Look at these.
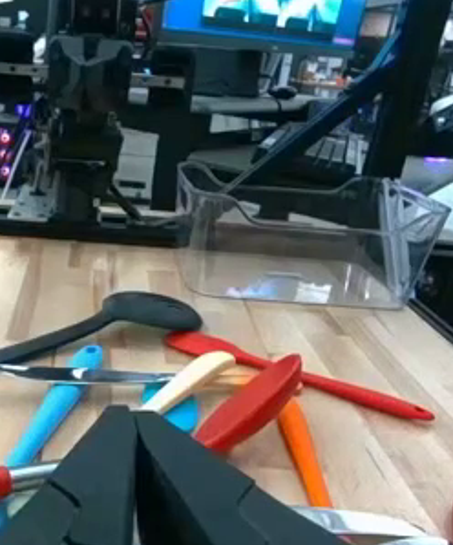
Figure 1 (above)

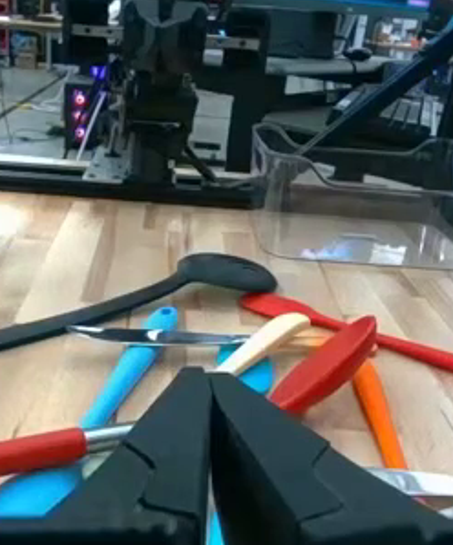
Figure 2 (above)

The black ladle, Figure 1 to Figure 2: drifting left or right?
Right
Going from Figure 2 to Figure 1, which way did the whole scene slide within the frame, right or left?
Left
